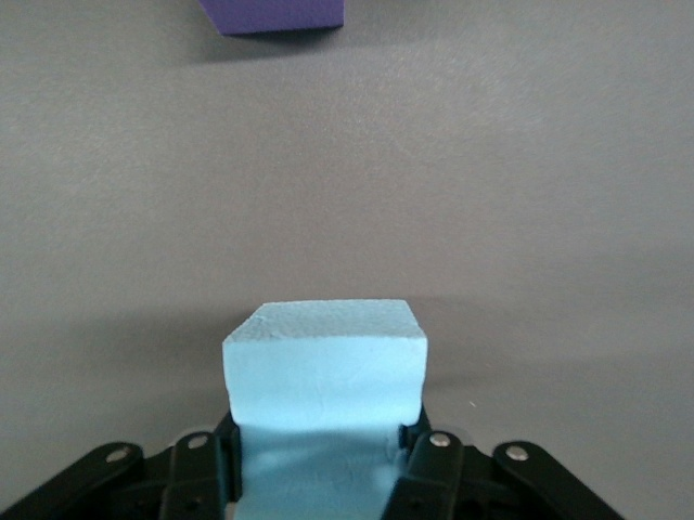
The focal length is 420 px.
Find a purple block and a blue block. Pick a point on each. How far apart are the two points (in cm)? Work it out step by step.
Purple block: at (273, 16), depth ≈ 18.9 cm
Blue block: at (323, 363), depth ≈ 12.0 cm
Offset across the image ≈ 14.3 cm
Depth offset = 18.9 - 12.0 = 6.9 cm
Distance = sqrt(offset across the image^2 + depth offset^2) = sqrt(14.3^2 + 6.9^2) = 15.9 cm
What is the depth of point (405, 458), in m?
0.12
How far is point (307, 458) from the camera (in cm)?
12.4
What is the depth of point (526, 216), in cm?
22.2
